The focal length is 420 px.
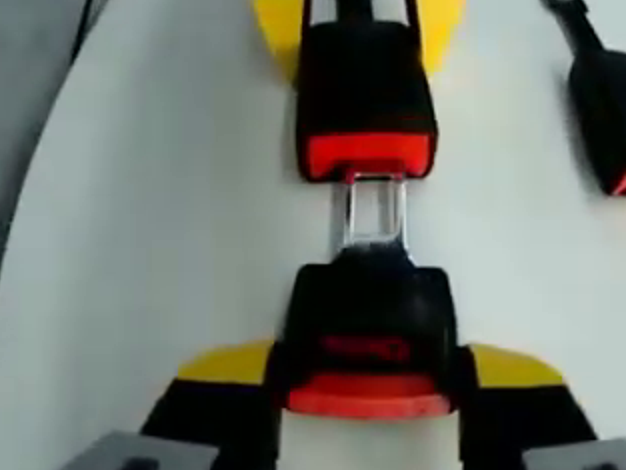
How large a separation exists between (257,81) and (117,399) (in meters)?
0.146

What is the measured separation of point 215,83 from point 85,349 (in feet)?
0.423

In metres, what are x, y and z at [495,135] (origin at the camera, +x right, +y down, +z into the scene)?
(0.075, -0.040, 0.160)

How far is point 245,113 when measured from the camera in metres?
0.175

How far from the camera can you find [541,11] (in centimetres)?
19.3

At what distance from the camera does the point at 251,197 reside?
0.519 ft

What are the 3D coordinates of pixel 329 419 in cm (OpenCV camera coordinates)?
(0.4, 5.8, 12.3)

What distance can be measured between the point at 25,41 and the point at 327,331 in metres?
0.236

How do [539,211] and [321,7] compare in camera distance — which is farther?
[321,7]

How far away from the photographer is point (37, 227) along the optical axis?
0.526 feet

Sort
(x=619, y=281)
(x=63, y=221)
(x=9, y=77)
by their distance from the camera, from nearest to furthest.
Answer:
(x=619, y=281), (x=63, y=221), (x=9, y=77)

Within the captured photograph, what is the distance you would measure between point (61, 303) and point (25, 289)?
0.074 feet

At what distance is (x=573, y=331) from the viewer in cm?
12.5

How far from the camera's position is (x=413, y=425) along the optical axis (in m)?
0.120

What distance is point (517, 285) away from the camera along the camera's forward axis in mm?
134

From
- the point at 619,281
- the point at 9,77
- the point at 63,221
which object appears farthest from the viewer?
the point at 9,77

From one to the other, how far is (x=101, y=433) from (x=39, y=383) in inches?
1.32

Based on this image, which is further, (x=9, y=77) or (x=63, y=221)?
(x=9, y=77)

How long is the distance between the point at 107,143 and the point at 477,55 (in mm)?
181

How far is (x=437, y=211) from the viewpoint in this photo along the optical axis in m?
0.149

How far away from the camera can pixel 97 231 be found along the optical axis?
0.157 metres

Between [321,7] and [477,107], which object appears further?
[321,7]

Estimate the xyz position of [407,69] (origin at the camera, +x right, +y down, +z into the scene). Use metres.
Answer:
(0.034, -0.060, 0.142)
